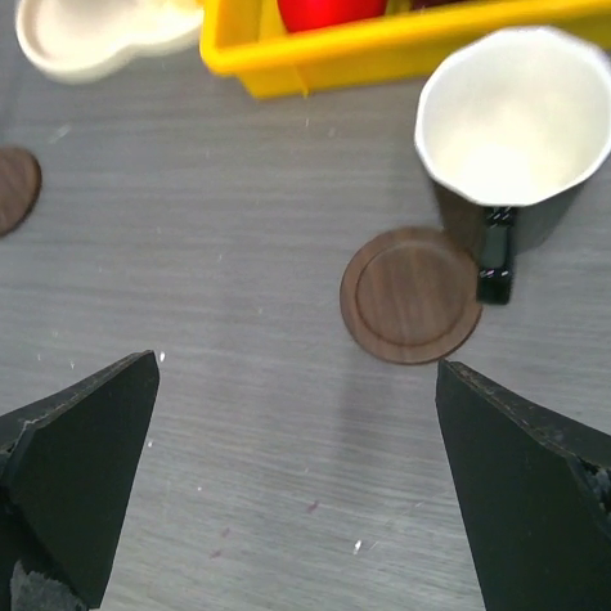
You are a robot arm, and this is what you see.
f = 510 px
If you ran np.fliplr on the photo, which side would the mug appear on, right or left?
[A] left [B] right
A
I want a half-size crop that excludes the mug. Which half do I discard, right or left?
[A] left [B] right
B
